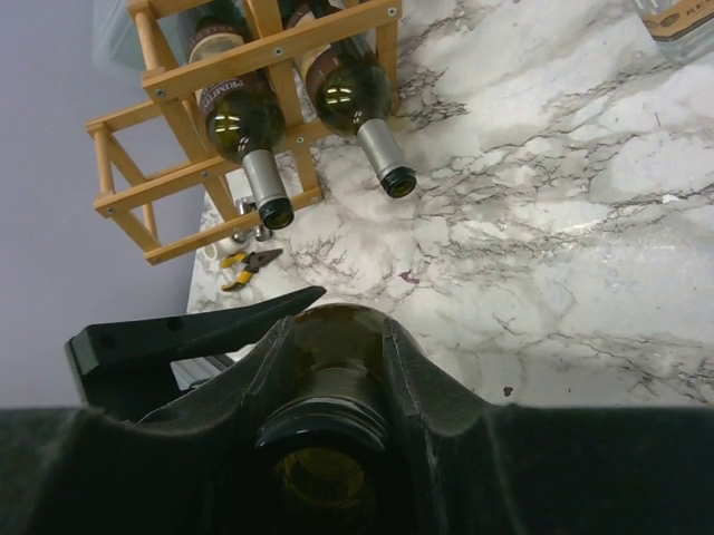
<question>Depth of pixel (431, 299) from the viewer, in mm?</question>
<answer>Approximately 430 mm.</answer>
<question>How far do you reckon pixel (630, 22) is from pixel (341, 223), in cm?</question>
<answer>Estimated: 33 cm.</answer>
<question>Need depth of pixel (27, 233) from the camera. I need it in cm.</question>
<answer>Maybe 68 cm.</answer>
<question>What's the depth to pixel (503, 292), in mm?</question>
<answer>It's roughly 375 mm from the lens.</answer>
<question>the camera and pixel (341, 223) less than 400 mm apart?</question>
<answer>No.</answer>
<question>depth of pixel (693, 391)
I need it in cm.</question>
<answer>It's about 28 cm away.</answer>
